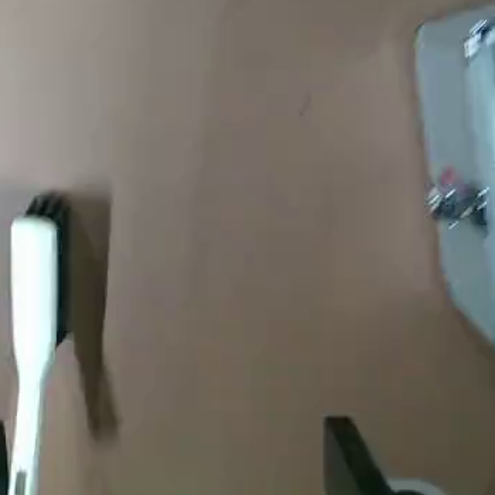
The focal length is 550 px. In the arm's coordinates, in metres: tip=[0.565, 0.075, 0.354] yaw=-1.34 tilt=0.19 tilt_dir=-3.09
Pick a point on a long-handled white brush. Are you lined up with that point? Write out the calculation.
Long-handled white brush: at (38, 232)
Going straight down, the gripper lands at: (204, 177)
Gap right in the picture ~ -0.137 m
Gap up in the picture ~ -0.037 m
Picture right, in the arm's axes = (cos(yaw), sin(yaw)) = (cos(-1.34), sin(-1.34)) = (0.229, -0.973)
Picture up, in the arm's axes = (-sin(yaw), cos(yaw)) = (0.973, 0.229)
Move = gap right * picture right + gap up * picture up = -0.137 * (0.229, -0.973) + (-0.037) * (0.973, 0.229) = (-0.067, 0.125) m
Goal = tip + move = (0.565, 0.075) + (-0.067, 0.125) = (0.498, 0.200) m
Length of the move = sqrt((-0.067)**2 + 0.125**2) = 0.142 m
Lined up (within 0.02 m)? 0.142 >= 0.02, so no
